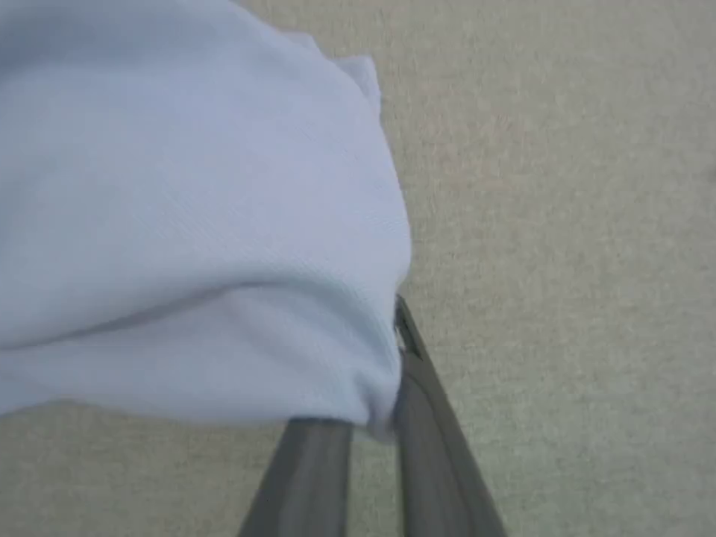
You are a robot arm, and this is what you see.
What's the length of the vector from the spot at pixel x=575, y=338 to the spot at pixel x=142, y=440? Answer in centimeters. -> approx. 15.6 centimetres
How far is it from the spot at pixel x=434, y=169 over to the spot at pixel x=640, y=257? Answer in centimeters. -> approx. 9.0 centimetres
Seen from the camera, which is farther off, the spot at pixel x=697, y=139 or the spot at pixel x=579, y=361? -> the spot at pixel x=697, y=139
Say the depth of the spot at pixel x=434, y=169. Answer in centimeters. -> approx. 15.8 centimetres
Quick one: depth of the spot at pixel x=594, y=245? Answer in centimeters. -> approx. 14.8 centimetres
Would you say the spot at pixel x=142, y=440 is behind the spot at pixel x=640, y=257, depth-wise, from the camera's view? Reply YES or NO. -> NO
What is the distance between the camera and the spot at pixel x=575, y=338? Answer in centimeters. -> approx. 13.5 centimetres
